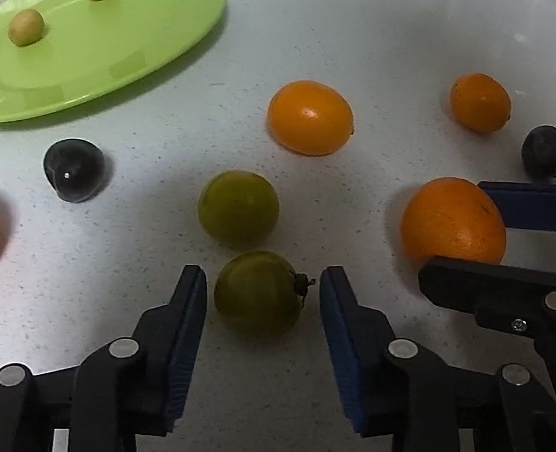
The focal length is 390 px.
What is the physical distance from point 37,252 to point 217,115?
4.21 inches

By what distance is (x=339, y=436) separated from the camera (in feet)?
0.36

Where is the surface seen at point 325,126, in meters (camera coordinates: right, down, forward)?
(0.020, -0.040, 0.154)

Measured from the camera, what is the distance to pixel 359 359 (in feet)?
0.26

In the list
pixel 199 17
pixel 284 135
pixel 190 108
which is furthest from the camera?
pixel 199 17

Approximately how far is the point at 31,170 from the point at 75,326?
8.6 cm

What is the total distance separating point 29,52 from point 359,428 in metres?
0.28

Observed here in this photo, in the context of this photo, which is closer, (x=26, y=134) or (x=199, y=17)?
(x=26, y=134)

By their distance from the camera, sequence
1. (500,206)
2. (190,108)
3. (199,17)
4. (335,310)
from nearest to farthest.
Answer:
(335,310), (500,206), (190,108), (199,17)

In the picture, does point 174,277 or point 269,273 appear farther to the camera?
point 174,277

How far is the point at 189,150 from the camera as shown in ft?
0.56

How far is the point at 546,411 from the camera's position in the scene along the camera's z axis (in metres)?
0.06

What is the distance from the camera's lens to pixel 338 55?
0.718ft

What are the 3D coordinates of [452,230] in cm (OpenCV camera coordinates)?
(5.6, 0.3, 11.6)

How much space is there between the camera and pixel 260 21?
0.24m

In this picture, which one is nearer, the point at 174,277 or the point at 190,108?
the point at 174,277

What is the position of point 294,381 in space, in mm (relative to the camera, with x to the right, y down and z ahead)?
(6, 51, 119)

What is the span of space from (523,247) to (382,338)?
4.27 inches

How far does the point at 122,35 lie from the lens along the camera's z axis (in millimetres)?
217

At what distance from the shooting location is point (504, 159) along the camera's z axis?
0.583 ft

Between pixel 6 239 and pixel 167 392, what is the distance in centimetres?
12.0

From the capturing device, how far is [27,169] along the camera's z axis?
16.0cm
